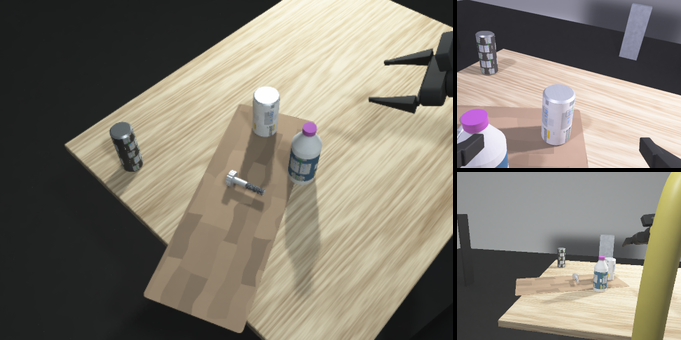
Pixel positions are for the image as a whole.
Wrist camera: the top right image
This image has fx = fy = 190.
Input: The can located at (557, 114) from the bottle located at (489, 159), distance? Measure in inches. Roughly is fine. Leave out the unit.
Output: 6
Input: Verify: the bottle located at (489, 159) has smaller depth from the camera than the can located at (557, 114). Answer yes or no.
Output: Yes.
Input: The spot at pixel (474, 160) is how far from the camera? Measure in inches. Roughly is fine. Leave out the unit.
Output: 10
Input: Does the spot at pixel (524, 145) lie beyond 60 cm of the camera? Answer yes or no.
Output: No.
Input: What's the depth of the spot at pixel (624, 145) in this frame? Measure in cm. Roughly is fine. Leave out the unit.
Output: 45
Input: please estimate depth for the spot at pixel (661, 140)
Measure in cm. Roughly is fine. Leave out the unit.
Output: 47
